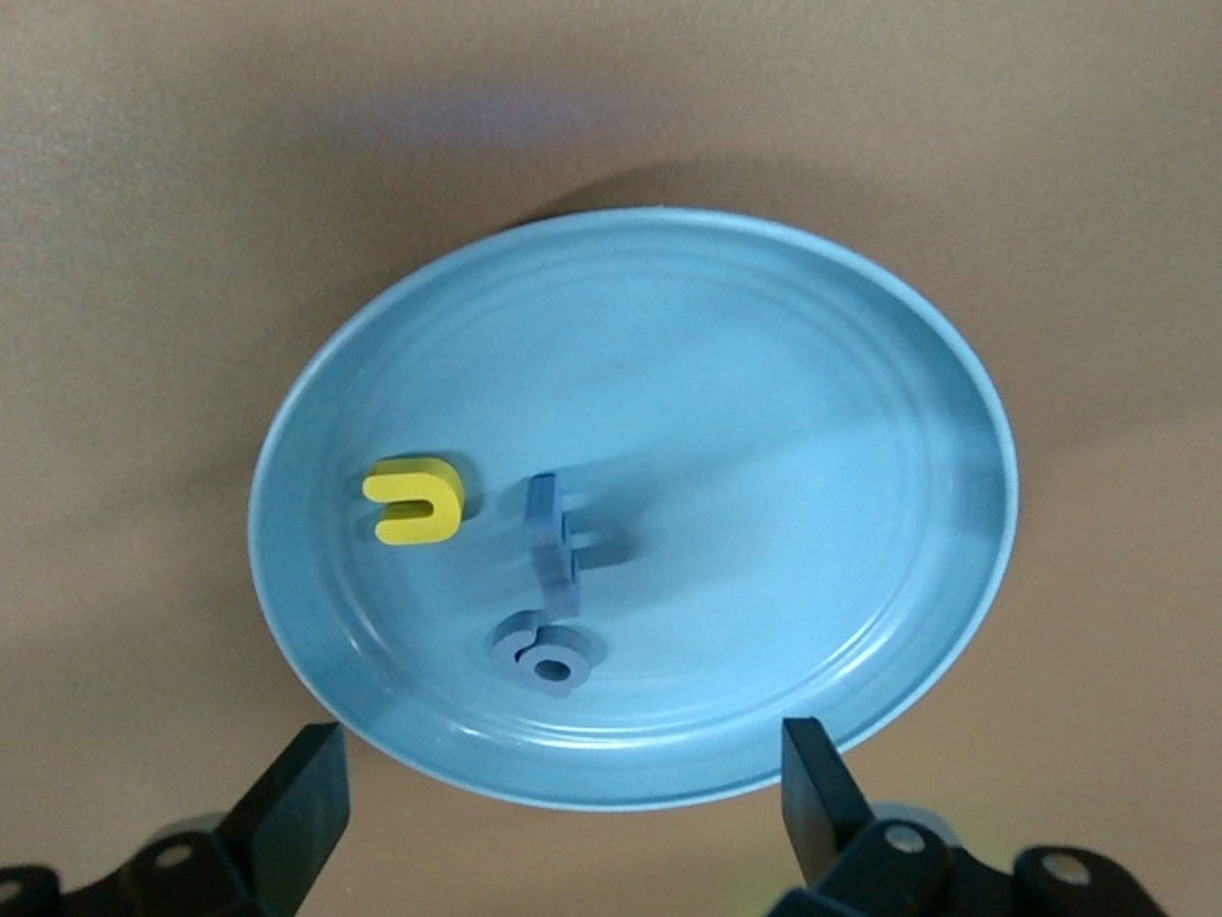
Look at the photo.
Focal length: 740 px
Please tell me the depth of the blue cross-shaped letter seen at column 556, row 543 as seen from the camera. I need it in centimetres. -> The camera is 19.8 cm from the blue cross-shaped letter seen at column 556, row 543.
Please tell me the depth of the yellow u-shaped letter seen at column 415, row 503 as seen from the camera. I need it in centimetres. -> The camera is 19.9 cm from the yellow u-shaped letter seen at column 415, row 503.
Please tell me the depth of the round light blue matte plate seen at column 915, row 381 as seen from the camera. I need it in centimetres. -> The camera is 18.1 cm from the round light blue matte plate seen at column 915, row 381.
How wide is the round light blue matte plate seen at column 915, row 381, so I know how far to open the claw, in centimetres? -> Something like 18.8 cm.
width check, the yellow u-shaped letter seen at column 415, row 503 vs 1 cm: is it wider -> Yes.
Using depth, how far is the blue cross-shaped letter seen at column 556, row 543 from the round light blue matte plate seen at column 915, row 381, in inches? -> Around 3.9 in, point to point.
